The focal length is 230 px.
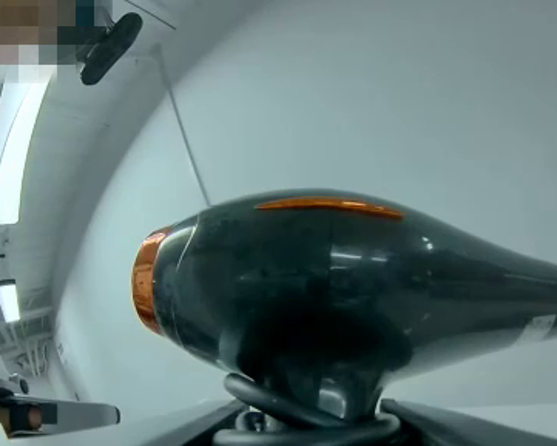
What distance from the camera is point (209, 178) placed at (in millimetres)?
817

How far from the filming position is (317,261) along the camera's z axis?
7.3cm

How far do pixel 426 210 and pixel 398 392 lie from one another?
47.4 cm

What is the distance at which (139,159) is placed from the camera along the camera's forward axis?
3.541 feet

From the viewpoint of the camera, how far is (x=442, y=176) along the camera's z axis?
1.514ft

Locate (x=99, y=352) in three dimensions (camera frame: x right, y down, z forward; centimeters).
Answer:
(-149.6, 93.7, 148.9)

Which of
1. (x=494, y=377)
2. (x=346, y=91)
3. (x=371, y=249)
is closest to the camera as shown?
(x=371, y=249)

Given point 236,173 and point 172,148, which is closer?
point 236,173

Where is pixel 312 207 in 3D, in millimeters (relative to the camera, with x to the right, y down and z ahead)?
(12, -6, 82)

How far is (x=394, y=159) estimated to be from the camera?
0.521 m

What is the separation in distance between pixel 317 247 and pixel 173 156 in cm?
99.9

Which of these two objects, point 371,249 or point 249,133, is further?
point 249,133

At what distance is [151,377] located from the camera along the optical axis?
1050mm

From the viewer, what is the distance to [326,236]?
7.6 cm

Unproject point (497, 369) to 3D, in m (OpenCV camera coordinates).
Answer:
(0.516, 0.318, 0.330)

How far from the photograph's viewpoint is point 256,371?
0.259 ft

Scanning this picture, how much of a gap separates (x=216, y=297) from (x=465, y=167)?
1.916ft

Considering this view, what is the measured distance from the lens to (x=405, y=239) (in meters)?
0.071

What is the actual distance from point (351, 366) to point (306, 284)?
36mm

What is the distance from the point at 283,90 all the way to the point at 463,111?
48.9cm

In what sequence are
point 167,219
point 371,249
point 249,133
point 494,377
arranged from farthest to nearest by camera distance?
point 167,219 > point 249,133 > point 494,377 > point 371,249

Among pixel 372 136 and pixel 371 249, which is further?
pixel 372 136

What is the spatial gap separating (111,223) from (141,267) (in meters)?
1.424
